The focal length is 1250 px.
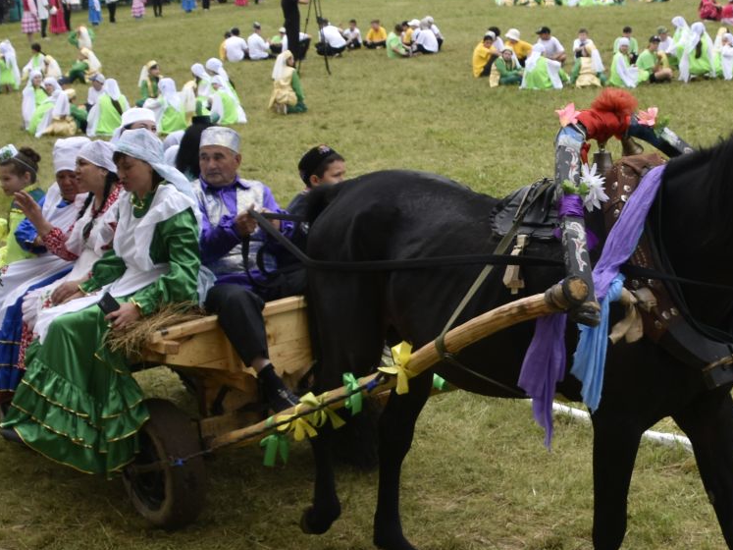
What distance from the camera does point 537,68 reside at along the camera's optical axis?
2261 centimetres

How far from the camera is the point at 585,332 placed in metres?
4.88

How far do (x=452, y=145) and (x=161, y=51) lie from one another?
59.5 ft

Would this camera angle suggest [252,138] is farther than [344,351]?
Yes

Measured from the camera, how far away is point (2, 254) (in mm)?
8027

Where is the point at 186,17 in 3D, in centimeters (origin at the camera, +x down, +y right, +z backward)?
(-921, -631, -4535)

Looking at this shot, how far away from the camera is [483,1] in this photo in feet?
144

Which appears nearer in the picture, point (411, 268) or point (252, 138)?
point (411, 268)

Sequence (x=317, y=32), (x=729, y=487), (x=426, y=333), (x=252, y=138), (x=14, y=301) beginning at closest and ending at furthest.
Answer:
(x=729, y=487) → (x=426, y=333) → (x=14, y=301) → (x=252, y=138) → (x=317, y=32)

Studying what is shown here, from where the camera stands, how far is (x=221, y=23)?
40723 mm

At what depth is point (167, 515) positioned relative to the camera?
654cm

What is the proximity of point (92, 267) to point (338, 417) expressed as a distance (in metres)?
1.74

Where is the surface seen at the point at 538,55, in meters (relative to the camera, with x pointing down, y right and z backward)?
(-4.06, 3.18, -22.77)

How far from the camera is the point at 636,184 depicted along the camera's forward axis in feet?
16.3

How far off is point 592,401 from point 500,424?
307cm

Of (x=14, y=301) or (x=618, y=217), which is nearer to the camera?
(x=618, y=217)

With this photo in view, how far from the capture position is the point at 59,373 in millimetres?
6564

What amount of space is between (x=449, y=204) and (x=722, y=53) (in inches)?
696

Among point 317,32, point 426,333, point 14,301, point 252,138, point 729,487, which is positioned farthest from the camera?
point 317,32

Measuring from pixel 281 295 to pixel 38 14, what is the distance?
3567 centimetres

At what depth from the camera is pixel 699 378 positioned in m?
4.73

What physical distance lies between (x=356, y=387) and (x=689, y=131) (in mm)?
12429

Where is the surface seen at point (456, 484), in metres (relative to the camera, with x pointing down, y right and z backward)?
(1.16, 0.51, -6.98)
